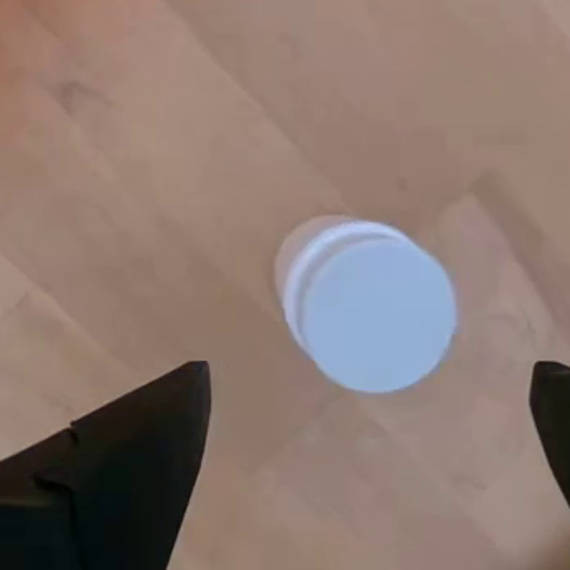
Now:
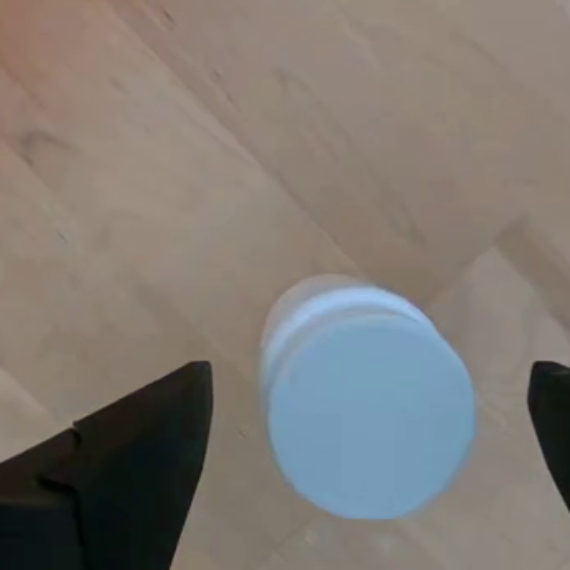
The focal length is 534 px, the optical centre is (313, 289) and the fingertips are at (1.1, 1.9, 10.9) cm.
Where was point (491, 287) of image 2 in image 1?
[464, 229]
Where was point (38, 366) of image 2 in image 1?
[78, 292]
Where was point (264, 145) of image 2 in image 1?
[273, 102]
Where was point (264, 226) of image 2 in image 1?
[273, 172]
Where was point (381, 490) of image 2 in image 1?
[386, 368]
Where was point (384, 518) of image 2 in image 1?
[387, 389]
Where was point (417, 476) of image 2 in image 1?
[412, 359]
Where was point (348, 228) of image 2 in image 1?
[345, 174]
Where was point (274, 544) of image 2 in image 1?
[288, 435]
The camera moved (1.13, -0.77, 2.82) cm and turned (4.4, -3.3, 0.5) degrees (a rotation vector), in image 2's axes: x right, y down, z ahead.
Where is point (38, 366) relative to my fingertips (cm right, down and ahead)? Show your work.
Match in image 1: (78, 292)
Lens distortion: small
Corrected for the turn = (78, 292) rotated by (-4.4, 3.3, -0.5) degrees = (113, 334)
Disparity in x = 113 - 38 = 75 px
Pixels from centre = 113 - 313 = -200 px
Depth = (focal length · move right - pixels from centre · move ahead) / disparity = (534 · 1.13 - (-200) · 2.82) / 75 = (603.42 - (-564)) / 75 = 1167.42 / 75 = 15.6 cm
Right of the camera = (x - centre x) · depth / focal length = (38 - 313) · 15.6 / 534 = -8.0 cm
Down from the camera = (y - centre y) · depth / focal length = (366 - 289) · 15.6 / 534 = 2.2 cm
From the fingertips = (right, down, depth) - fingertips = (-8.0, 2.2, 15.6) - (1.1, 1.9, 10.9) = (-9.1, 0.3, 4.7) cm
Would closing now pinch that exact spot? no
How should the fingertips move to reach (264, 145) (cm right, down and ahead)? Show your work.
Match in image 1: (273, 102)
Lens distortion: small
Corrected for the turn = (273, 102) rotated by (-4.4, 3.3, -0.5) degrees = (303, 148)
Disparity in x = 303 - 264 = 39 px
Pixels from centre = 303 - 313 = -10 px
Depth = (focal length · move right - pixels from centre · move ahead) / disparity = (534 · 1.13 - (-10) · 2.82) / 39 = (603.42 - (-28.2)) / 39 = 631.62 / 39 = 16.2 cm
Right of the camera = (x - centre x) · depth / focal length = (264 - 313) · 16.2 / 534 = -1.5 cm
Down from the camera = (y - centre y) · depth / focal length = (145 - 289) · 16.2 / 534 = -4.4 cm
From the fingertips = (right, down, depth) - fingertips = (-1.5, -4.4, 16.2) - (1.1, 1.9, 10.9) = (-2.6, -6.3, 5.3) cm
Would closing now pinch that exact spot? no
